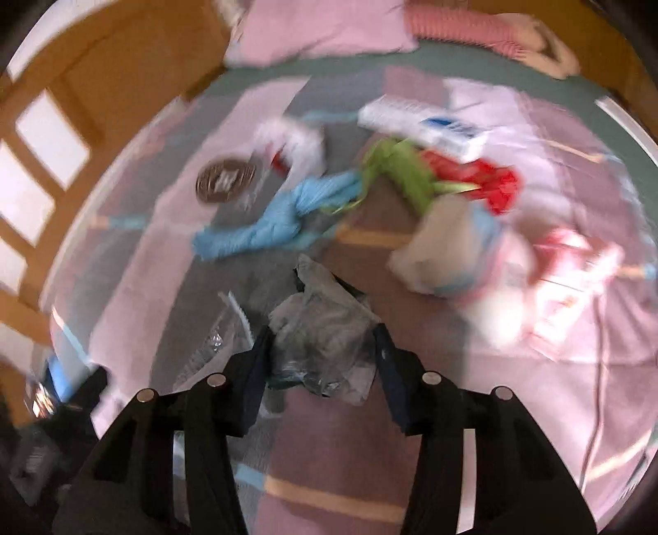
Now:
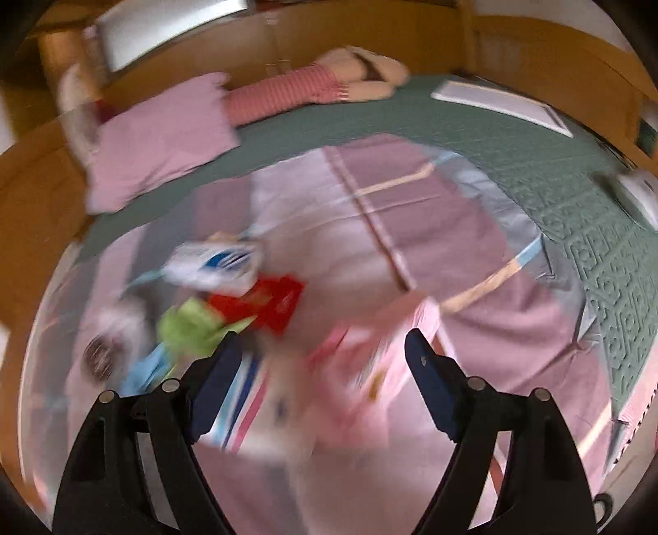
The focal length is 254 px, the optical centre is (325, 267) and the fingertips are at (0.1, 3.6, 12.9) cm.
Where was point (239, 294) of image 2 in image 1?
[458, 160]
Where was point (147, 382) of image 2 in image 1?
[316, 205]
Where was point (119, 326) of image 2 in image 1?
[292, 140]
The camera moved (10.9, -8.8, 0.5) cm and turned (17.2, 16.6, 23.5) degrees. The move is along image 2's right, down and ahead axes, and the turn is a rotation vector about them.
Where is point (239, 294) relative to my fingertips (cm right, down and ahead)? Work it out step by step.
Same point in image 1: (458, 160)
Lens distortion: too large to triangulate
Estimated depth ≈ 24.0 cm
Right of the camera ≈ -8.6 cm
Down from the camera ≈ 2.7 cm
From the fingertips = (right, down, depth) - fingertips = (-8.6, 2.7, 24.0) - (0.1, 3.6, 12.9) = (-8.7, -0.9, 11.1) cm
Between the fingers? no
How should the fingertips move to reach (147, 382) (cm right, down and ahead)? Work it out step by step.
Same point in image 1: (316, 205)
Lens distortion: too large to triangulate
Estimated depth ≈ 19.7 cm
Right of the camera ≈ -18.7 cm
Down from the camera ≈ 12.1 cm
From the fingertips = (right, down, depth) - fingertips = (-18.7, 12.1, 19.7) - (0.1, 3.6, 12.9) = (-18.8, 8.5, 6.8) cm
Between the fingers? no
